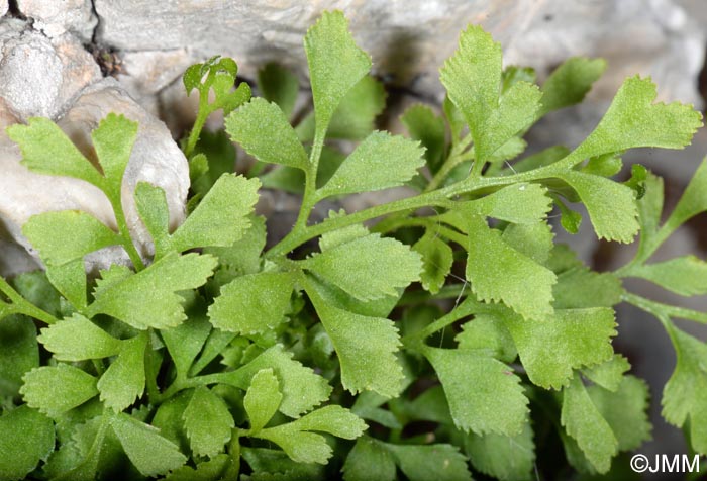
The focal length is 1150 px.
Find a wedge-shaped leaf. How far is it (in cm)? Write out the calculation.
Position in the image: (639, 123)
Endpoints: (570, 154), (698, 112)
Size in the image = √((698 - 570)² + (154 - 112)²) = 135 px
Real size ≈ 1.3 cm
Distance = focal length × real size / size in the image = 1150 × 1.3 / 135 = 11.1 cm
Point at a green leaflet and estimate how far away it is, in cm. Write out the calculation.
Position in the image: (486, 93)
Endpoints: (462, 32), (507, 140)
Size in the image = √((507 - 462)² + (140 - 32)²) = 117 px
Real size ≈ 1.1 cm
Distance = focal length × real size / size in the image = 1150 × 1.1 / 117 = 10.8 cm
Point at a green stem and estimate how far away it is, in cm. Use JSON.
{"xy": [198, 122], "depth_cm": 11.6}
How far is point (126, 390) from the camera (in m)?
0.11
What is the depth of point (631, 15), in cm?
17.3
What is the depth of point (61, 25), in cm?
12.0
